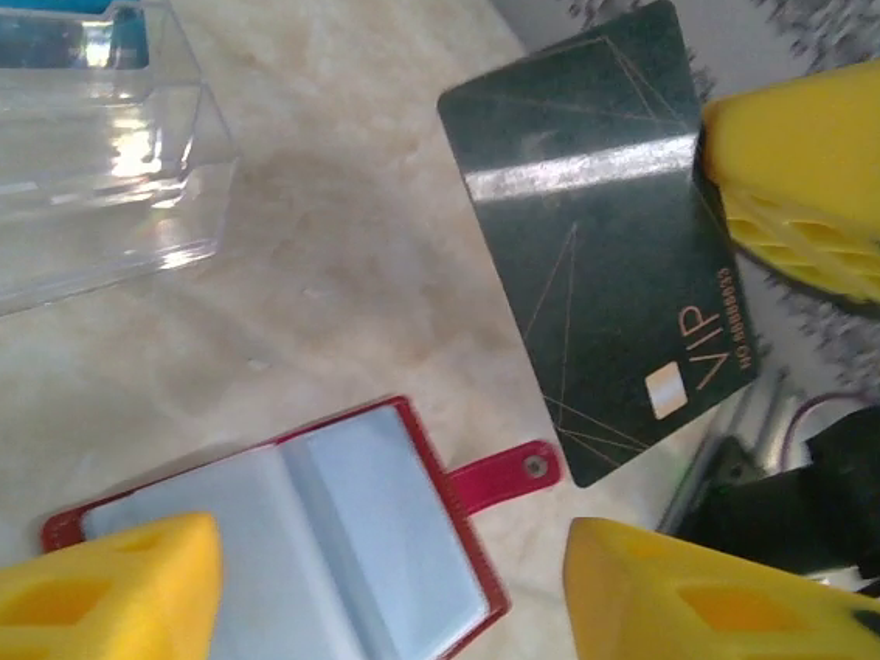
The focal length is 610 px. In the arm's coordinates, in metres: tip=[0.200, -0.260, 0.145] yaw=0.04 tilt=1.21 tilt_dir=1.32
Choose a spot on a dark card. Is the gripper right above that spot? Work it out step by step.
Dark card: pixel (601, 241)
Where the gripper would land: (120, 658)
Gap right in the image ≈ 0.026 m
Gap up in the image ≈ 0.056 m
Image right, in the arm's axes = (cos(yaw), sin(yaw)) = (cos(0.04), sin(0.04)) = (0.999, 0.040)
Image up, in the arm's axes = (-sin(yaw), cos(yaw)) = (-0.040, 0.999)
Move = gap right × image right + gap up × image up = 0.026 × (0.999, 0.040) + 0.056 × (-0.040, 0.999) = (0.024, 0.057) m
New position = tip + move = (0.200, -0.260) + (0.024, 0.057) = (0.224, -0.203) m
Length of the move = √(0.024² + 0.057²) = 0.062 m
Lined up (within 0.02 m)? 0.062 ≥ 0.02, so no
